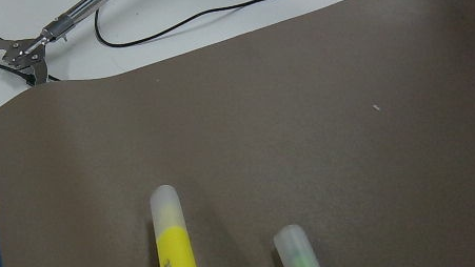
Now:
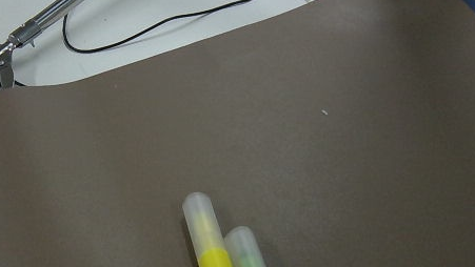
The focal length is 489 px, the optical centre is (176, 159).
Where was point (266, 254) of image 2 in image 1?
[321, 253]
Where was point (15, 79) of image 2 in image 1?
[48, 73]
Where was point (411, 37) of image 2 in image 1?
[463, 30]
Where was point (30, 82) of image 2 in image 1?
[63, 76]
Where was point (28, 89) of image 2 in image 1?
[65, 83]
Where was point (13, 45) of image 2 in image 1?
[46, 39]
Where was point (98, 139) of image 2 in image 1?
[141, 133]
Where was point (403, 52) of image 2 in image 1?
[455, 45]
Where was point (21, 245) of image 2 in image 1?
[68, 239]
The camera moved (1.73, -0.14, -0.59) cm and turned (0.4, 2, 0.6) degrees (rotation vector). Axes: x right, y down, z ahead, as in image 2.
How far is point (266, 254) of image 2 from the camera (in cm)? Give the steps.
Match in image 1: (321, 253)
Lens distortion: small
Corrected for the turn = (321, 253) rotated by (-0.4, -2, -0.6) degrees = (304, 254)
Shift in x = 304 - 266 = 38 px
Pixels from centre = 304 - 176 = 128 px
Depth = (focal length · move right - pixels from centre · move ahead) / shift = (489 · 1.73 - 128 · (-0.59)) / 38 = (845.97 - (-75.52)) / 38 = 921.49 / 38 = 24.2 cm
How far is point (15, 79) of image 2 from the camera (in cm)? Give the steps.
Match in image 1: (48, 73)
Lens distortion: small
Corrected for the turn = (48, 73) rotated by (-0.4, -2, -0.6) degrees = (29, 77)
Shift in x = 29 - 15 = 14 px
Pixels from centre = 29 - 176 = -147 px
Depth = (focal length · move right - pixels from centre · move ahead) / shift = (489 · 1.73 - (-147) · (-0.59)) / 14 = (845.97 - 86.73) / 14 = 759.24 / 14 = 54.2 cm
